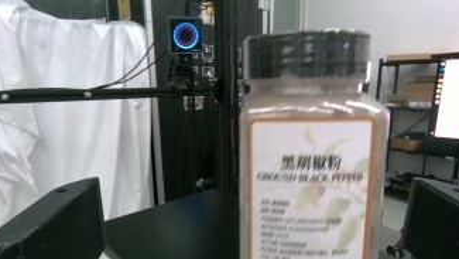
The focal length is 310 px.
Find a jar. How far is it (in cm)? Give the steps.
Position in the image: (315, 125)
Endpoints: (240, 184), (383, 184)
Span in the image = 383 − 240 = 143 px
Physical span ≈ 6.8 cm
Depth = focal length × physical span ÷ span in the image = 310 × 6.8 ÷ 143 = 14.7 cm
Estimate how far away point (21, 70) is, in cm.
153.0
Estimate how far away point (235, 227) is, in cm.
37.5
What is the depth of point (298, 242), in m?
0.148
